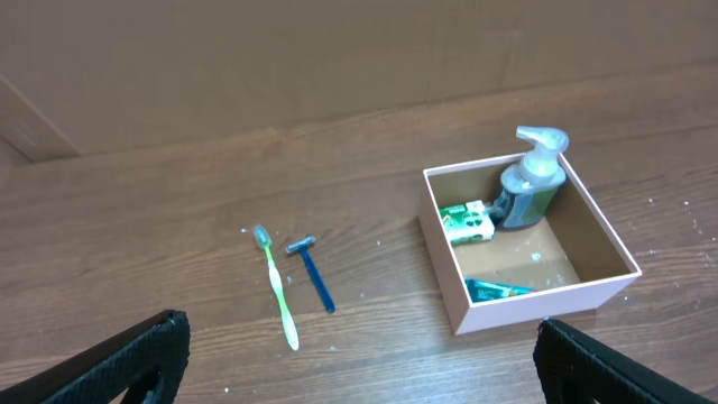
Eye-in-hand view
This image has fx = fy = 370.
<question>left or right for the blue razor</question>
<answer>Should be left.</answer>
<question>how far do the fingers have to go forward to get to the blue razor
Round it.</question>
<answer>The blue razor: 37 cm.</answer>
